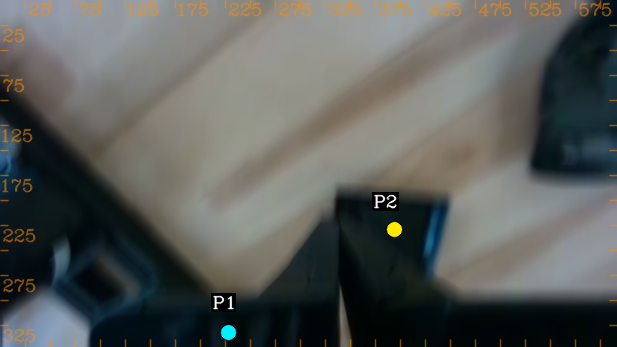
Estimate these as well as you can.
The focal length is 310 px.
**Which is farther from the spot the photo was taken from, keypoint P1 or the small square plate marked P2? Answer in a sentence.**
The farther one is the small square plate marked P2.

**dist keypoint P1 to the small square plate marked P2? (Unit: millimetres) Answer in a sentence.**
That's roughly 155 mm.

